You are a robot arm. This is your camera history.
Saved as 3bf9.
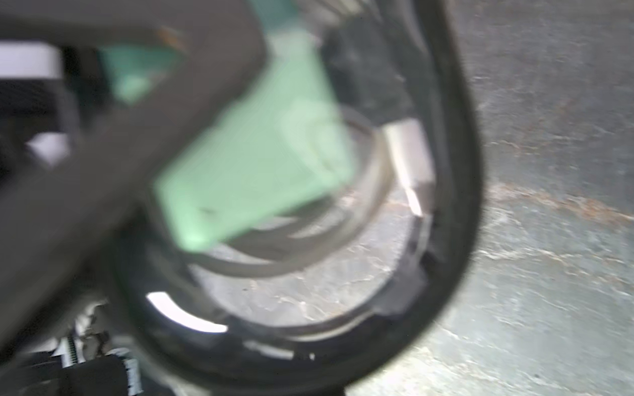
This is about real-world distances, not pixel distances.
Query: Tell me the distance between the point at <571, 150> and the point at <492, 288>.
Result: 9.1 cm
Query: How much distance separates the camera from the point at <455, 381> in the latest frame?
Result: 23.0 cm
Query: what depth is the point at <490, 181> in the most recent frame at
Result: 22.7 cm
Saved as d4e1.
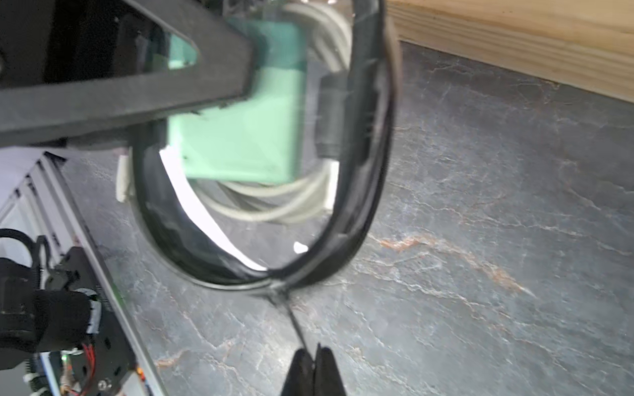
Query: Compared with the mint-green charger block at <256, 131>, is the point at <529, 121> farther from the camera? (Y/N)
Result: Y
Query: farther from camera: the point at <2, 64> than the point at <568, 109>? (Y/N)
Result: N
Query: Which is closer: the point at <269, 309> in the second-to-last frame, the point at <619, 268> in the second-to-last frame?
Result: The point at <269, 309> in the second-to-last frame
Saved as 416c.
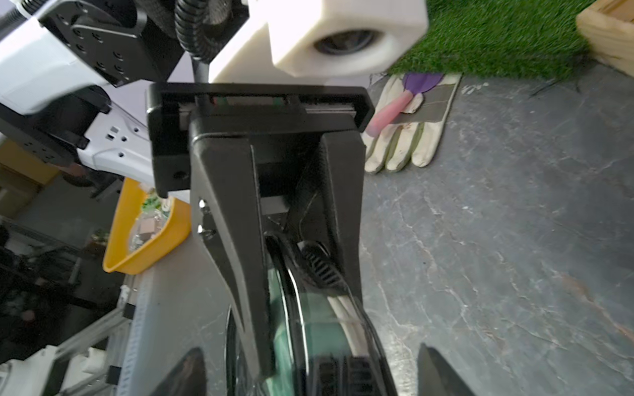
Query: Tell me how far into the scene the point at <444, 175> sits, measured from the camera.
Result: 46.5 cm
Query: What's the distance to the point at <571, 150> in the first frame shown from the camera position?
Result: 20.6 cm
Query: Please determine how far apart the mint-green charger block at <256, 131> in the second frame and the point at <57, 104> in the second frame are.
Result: 4.8 cm
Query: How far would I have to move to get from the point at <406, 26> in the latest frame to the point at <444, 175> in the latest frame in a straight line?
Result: 42.3 cm
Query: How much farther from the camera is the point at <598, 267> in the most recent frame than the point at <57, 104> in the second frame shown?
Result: 24.8 cm
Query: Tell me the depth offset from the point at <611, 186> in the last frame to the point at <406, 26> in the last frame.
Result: -27.7 cm
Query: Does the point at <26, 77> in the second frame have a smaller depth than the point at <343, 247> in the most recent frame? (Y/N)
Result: Y
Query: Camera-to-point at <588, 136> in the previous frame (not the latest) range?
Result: 27.9 cm
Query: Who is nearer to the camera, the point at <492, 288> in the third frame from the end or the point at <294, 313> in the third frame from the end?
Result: The point at <294, 313> in the third frame from the end
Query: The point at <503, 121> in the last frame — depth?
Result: 44.9 cm
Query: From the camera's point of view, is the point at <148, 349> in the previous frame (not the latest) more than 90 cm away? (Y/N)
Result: N
